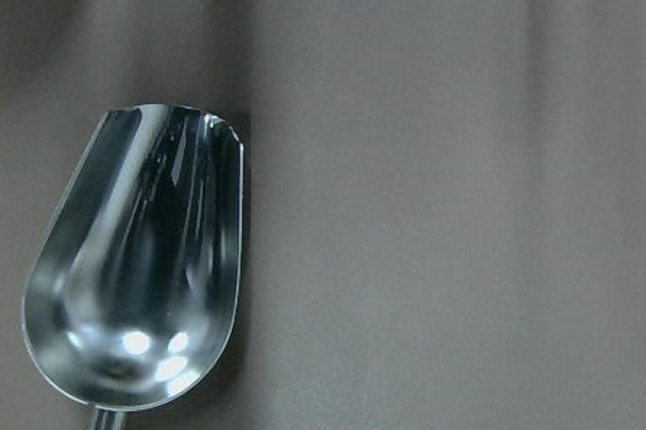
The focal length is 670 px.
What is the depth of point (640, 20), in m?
0.35
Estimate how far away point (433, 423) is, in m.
0.36
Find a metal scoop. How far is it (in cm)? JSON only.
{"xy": [129, 303], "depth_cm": 32.6}
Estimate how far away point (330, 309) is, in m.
0.36
